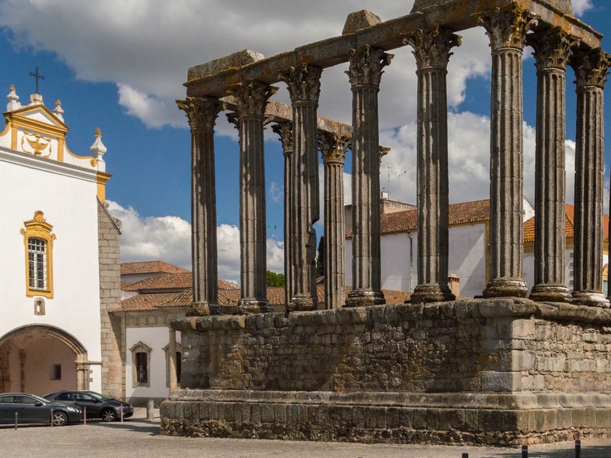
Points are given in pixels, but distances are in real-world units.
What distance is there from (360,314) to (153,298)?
2382cm

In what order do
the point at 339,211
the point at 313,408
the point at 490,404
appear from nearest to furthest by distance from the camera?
the point at 490,404 < the point at 313,408 < the point at 339,211

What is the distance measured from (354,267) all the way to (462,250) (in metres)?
26.5

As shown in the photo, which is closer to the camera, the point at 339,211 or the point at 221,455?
the point at 221,455

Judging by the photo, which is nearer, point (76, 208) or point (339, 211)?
point (339, 211)

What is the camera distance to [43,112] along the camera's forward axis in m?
36.7

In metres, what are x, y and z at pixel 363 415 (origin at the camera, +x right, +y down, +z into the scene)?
(1.15, 3.67, 17.56)

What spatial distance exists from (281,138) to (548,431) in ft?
43.4

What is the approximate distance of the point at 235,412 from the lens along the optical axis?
2071 centimetres

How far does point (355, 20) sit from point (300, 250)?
18.4ft

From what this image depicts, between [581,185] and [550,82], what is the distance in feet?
9.09

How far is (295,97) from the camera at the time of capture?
21246 millimetres

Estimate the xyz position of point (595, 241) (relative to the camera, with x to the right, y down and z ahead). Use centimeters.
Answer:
(629, 28, 1874)

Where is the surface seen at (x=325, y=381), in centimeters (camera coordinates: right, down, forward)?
(44, 327, 1915)

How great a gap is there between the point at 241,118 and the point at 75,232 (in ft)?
55.2

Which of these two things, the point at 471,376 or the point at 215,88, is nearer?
the point at 471,376

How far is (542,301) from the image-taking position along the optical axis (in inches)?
644

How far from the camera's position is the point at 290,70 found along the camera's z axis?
21.4 metres

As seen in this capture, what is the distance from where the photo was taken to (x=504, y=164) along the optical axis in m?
16.4

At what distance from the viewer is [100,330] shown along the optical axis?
38.7 metres

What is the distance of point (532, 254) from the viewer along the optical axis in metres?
42.9

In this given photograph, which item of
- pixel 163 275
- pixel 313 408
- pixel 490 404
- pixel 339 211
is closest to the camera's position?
pixel 490 404

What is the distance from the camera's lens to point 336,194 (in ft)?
77.0
